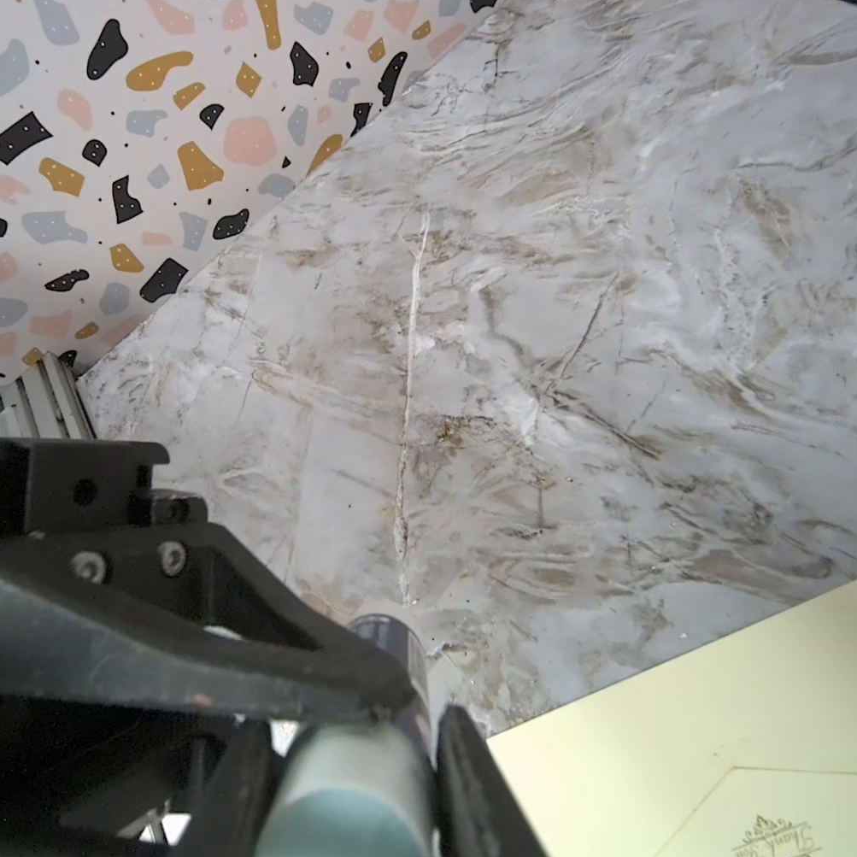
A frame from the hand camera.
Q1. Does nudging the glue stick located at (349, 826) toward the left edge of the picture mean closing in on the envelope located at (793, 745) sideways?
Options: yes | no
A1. no

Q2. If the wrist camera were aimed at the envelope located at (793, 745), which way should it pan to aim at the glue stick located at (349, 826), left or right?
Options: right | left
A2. left

